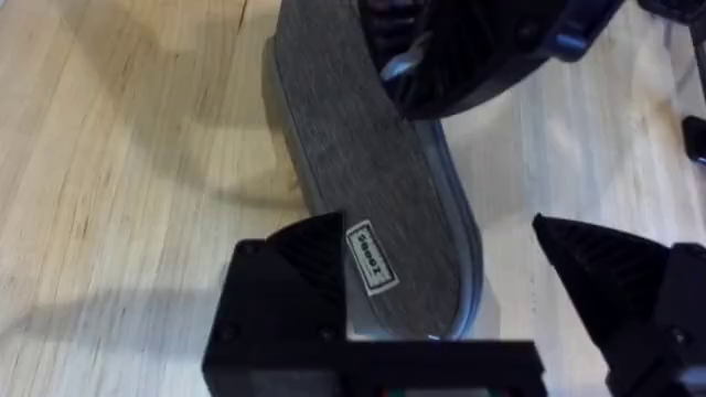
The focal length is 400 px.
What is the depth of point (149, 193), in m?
0.235
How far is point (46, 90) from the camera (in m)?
0.236
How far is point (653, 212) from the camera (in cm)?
34.4
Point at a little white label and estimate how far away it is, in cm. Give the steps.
Pixel: (378, 275)
Opposite edges: (353, 226), (385, 290)
Span in the image = √((385 − 353)² + (290 − 226)²) = 72 px
Actual span ≈ 3.8 cm
Depth = focal length × actual span / span in the image = 400 × 3.8 / 72 = 21.1 cm
